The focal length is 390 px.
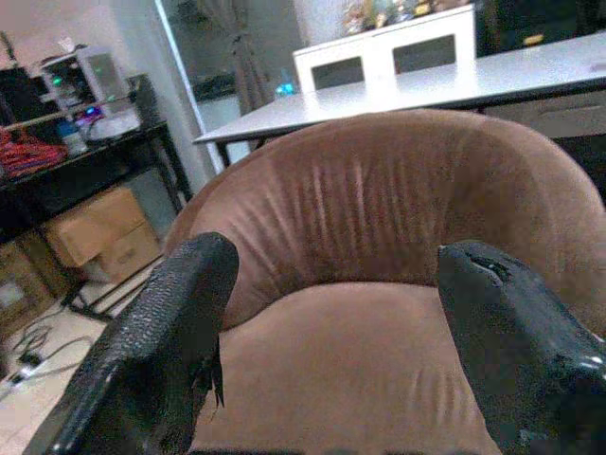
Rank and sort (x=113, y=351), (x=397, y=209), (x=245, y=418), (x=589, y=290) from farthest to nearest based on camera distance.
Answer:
(x=397, y=209) → (x=245, y=418) → (x=589, y=290) → (x=113, y=351)

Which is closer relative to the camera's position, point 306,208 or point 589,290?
point 589,290

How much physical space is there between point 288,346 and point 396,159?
0.457 meters

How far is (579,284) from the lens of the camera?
0.547 meters

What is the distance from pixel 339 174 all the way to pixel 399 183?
0.141 meters

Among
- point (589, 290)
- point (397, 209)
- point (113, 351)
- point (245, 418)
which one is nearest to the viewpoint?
point (113, 351)

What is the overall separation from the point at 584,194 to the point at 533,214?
0.076m

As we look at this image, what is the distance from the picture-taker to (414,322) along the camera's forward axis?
2.488ft

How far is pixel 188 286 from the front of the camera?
72 millimetres

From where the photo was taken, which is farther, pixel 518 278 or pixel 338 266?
pixel 338 266

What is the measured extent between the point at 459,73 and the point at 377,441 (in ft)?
3.557

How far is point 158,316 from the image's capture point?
0.065m

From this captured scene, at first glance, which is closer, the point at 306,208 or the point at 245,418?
the point at 245,418

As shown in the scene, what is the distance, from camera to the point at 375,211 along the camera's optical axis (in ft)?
2.864

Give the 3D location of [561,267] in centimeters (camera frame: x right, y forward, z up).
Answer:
(37.0, 56.0, -5.7)

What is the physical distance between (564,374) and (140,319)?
0.067m

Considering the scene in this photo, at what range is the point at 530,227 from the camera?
603 millimetres

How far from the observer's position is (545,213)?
59.1 cm

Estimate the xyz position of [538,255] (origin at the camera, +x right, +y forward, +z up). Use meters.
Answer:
(0.351, 0.586, -0.041)

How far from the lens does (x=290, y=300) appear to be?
946mm

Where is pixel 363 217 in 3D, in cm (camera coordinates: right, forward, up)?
(12.7, 88.6, 2.5)

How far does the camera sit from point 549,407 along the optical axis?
0.200 feet

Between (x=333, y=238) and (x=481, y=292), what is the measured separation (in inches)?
33.04
